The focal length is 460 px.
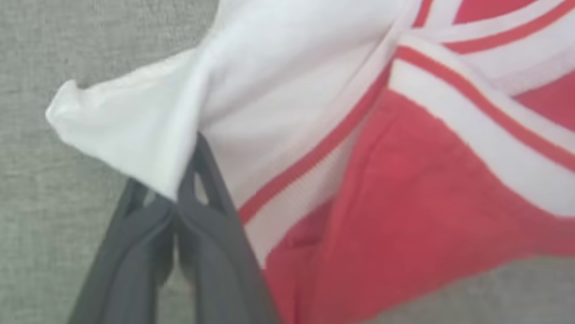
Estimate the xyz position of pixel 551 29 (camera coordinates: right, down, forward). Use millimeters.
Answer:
(82, -42, 158)

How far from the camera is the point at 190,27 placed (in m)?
0.157

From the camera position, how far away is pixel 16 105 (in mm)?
139

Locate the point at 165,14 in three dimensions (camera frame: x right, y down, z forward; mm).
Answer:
(-43, -53, 157)

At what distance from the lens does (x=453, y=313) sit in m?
0.152

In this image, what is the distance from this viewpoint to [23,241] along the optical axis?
130 millimetres

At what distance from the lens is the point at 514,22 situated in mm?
155

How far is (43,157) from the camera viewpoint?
137 millimetres

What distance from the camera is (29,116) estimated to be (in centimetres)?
13.9

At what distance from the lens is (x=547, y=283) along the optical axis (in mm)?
159

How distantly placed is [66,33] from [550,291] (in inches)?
6.96

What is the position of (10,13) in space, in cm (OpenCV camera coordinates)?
(-10.0, -5.3, 14.7)

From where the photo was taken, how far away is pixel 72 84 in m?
0.138

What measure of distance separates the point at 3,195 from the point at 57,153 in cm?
2.1

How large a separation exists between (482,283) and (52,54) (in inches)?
6.15
